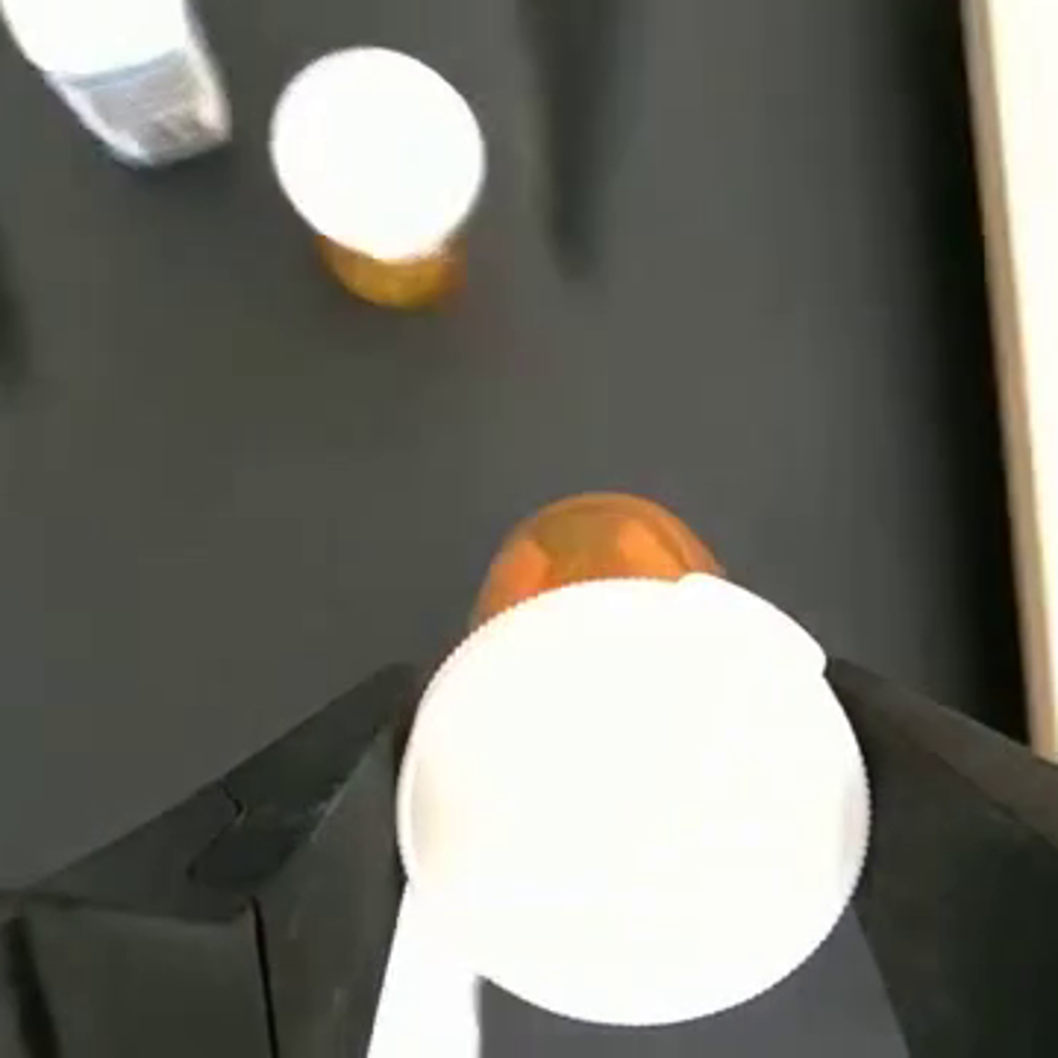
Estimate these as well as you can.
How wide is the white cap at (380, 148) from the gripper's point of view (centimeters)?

Around 4.9 cm, I'd say.

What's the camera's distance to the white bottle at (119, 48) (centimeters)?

Close to 22.1 cm.

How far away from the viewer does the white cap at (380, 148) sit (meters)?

Around 0.219 m.

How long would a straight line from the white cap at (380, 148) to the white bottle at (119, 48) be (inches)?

It's about 2.6 in.

